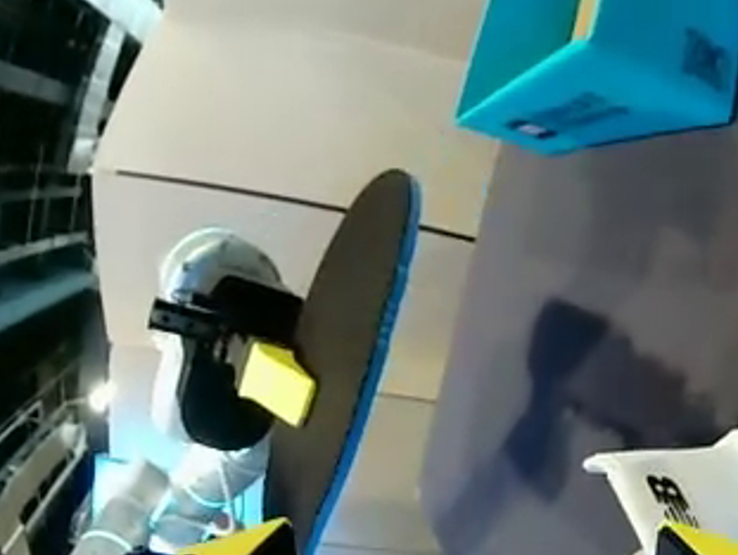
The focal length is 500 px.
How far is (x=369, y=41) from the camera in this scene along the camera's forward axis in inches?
66.12

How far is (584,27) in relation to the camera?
2.000 ft

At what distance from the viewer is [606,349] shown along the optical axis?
42.4 cm

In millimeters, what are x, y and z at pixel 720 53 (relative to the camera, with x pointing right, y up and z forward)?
(259, 192, 294)

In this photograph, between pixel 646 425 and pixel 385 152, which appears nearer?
pixel 646 425

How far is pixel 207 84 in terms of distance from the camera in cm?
158.3

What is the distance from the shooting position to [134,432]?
6.526ft

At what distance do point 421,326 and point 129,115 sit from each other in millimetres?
1315

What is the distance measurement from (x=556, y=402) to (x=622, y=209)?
0.22 meters

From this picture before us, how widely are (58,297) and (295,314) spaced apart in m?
8.19

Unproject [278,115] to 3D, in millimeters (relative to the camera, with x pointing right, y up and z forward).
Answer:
(-318, 546, 1609)

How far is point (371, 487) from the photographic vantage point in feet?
6.66

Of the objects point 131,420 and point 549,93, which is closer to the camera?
point 549,93

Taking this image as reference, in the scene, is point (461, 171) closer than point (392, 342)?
Yes

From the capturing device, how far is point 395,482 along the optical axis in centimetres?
205.9

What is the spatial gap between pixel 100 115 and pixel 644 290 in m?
8.61

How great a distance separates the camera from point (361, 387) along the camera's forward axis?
0.16m

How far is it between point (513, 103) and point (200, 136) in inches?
52.80

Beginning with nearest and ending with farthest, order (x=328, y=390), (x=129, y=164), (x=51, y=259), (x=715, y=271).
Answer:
(x=328, y=390), (x=715, y=271), (x=129, y=164), (x=51, y=259)

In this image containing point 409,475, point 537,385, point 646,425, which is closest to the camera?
point 646,425

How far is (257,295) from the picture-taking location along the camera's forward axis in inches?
11.85

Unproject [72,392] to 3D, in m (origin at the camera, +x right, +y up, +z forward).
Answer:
(-5.445, -1.775, 7.689)

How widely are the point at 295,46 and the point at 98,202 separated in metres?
0.86
